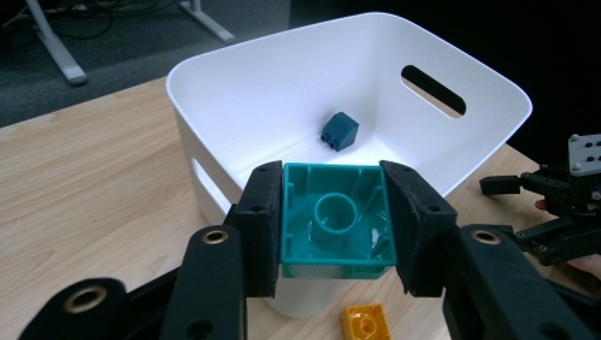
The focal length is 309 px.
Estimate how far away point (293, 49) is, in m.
0.280
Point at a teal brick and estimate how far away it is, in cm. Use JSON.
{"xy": [336, 219], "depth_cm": 10.0}
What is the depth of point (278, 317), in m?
0.258
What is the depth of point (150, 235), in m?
0.284
